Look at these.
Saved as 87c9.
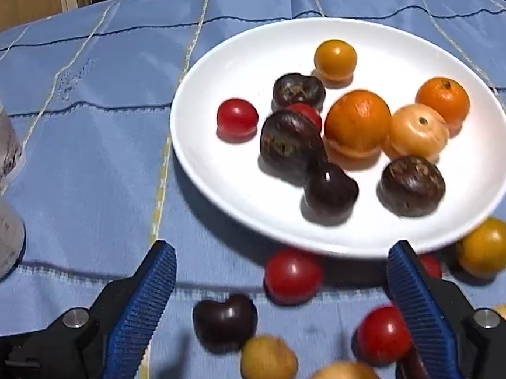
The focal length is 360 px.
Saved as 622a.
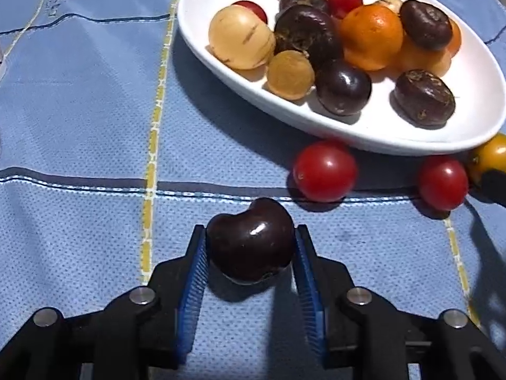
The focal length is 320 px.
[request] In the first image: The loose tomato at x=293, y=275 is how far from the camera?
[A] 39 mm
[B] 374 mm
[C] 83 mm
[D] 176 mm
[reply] [D]
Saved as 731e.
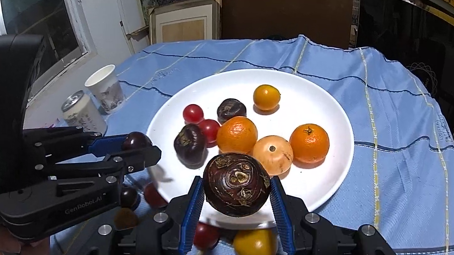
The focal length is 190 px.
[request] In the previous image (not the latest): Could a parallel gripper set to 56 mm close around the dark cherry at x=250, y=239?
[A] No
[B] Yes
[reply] [B]
